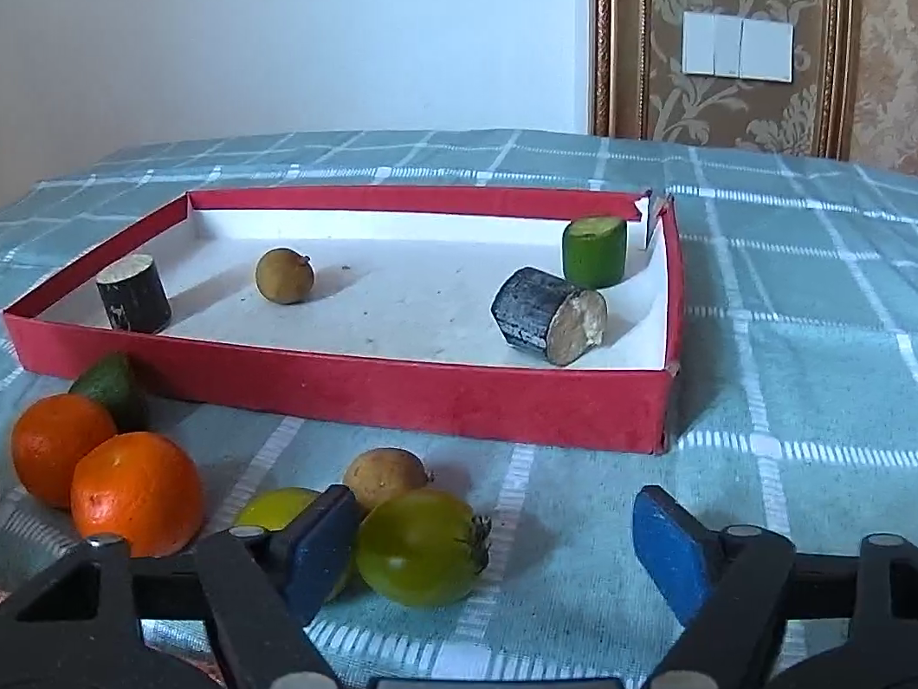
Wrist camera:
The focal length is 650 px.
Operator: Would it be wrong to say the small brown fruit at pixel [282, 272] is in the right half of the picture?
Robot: yes
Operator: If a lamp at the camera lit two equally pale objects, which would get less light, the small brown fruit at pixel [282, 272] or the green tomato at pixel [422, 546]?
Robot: the small brown fruit
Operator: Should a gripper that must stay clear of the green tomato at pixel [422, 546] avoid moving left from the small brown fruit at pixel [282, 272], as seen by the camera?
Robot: no
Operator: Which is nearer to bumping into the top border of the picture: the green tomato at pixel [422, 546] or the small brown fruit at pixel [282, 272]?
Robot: the small brown fruit
